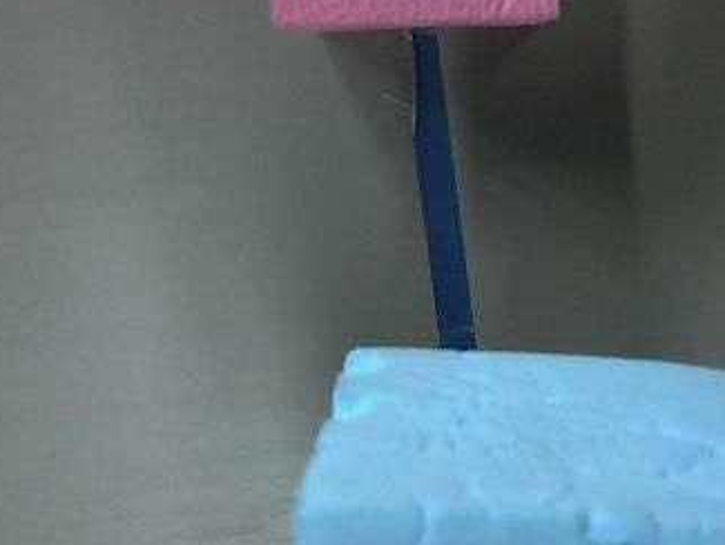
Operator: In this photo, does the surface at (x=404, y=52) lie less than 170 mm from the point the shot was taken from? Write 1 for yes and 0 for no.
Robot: 0
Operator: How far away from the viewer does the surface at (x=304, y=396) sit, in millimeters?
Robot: 290 mm.
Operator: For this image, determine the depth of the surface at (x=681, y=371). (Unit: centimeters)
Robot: 14.9 cm.
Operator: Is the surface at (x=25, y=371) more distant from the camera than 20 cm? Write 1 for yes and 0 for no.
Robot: 1
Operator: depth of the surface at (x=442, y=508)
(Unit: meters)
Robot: 0.116 m.
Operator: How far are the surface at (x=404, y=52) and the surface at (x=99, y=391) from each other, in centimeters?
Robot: 12.5 cm.
